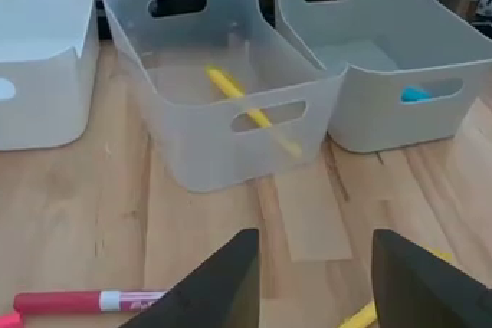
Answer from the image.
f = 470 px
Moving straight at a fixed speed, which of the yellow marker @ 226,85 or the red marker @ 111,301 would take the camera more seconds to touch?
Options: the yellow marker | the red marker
the yellow marker
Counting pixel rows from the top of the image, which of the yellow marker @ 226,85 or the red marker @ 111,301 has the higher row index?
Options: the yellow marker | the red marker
the red marker
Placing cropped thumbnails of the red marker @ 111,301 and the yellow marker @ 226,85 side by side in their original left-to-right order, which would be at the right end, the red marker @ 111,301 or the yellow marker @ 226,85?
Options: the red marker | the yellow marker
the yellow marker
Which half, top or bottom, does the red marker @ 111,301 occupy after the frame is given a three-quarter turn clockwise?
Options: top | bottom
bottom
